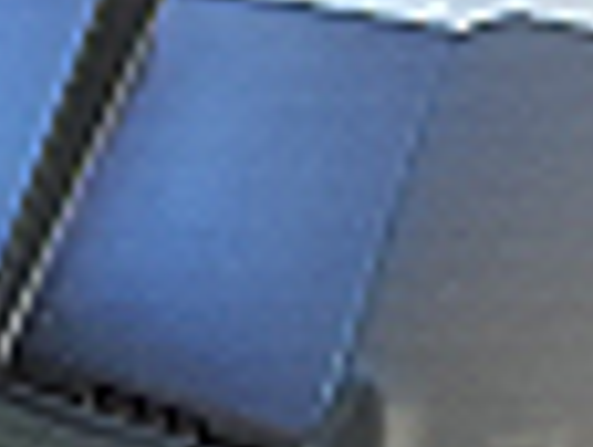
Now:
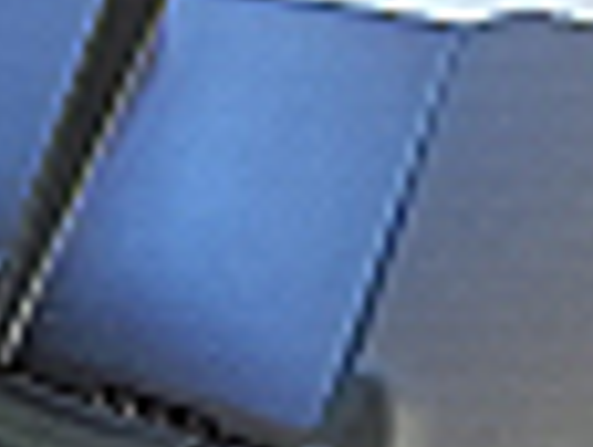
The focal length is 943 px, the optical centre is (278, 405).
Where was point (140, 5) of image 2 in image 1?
[129, 12]
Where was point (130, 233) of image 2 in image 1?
[122, 231]
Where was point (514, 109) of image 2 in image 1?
[507, 108]
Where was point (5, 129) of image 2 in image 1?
out of view
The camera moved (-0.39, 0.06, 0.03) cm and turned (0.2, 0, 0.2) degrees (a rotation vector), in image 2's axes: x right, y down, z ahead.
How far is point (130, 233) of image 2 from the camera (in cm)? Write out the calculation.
Same point in image 1: (122, 231)
Lens distortion: small
Without the rotation = (122, 231) rotated by (-0.2, 0, -0.2) degrees = (121, 235)
Disparity in x = 121 - 130 = -9 px, too small to triangulate
Depth by eye ~ 50.1 cm
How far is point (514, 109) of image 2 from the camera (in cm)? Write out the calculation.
Same point in image 1: (507, 108)
Lens distortion: small
Without the rotation = (507, 108) rotated by (-0.2, 0, -0.2) degrees = (506, 111)
Disparity in x = 506 - 514 = -8 px, too small to triangulate
Depth by eye ~ 43.0 cm
